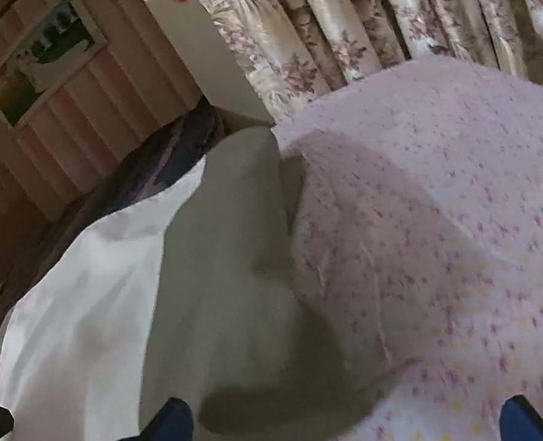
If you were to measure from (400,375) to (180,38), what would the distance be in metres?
2.63

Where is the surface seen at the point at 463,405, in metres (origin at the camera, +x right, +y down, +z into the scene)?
(0.066, 0.064, 0.107)

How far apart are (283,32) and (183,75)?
2783 millimetres

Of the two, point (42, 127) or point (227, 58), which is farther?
point (42, 127)

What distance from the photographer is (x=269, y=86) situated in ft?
1.93

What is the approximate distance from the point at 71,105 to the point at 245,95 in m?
1.70

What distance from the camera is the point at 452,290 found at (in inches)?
5.92

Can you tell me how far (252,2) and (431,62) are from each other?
24.7cm

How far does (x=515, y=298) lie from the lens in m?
0.13

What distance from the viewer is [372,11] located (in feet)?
1.55

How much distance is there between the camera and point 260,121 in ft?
8.56

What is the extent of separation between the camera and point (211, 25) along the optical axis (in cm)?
226.4

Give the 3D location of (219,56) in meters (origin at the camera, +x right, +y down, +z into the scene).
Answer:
(-0.391, -1.121, 2.378)

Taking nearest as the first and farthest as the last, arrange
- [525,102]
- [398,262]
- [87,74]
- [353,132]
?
[398,262] < [525,102] < [353,132] < [87,74]

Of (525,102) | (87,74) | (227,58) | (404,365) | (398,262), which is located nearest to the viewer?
(404,365)

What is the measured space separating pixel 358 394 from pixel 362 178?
174mm

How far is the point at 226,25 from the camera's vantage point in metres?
0.54

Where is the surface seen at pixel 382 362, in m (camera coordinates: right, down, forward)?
(0.046, 0.059, 0.143)

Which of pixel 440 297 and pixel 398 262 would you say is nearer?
pixel 440 297

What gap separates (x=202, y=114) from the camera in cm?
241.8

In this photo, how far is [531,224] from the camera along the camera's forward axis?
15.3 cm

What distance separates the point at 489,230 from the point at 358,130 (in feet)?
0.69
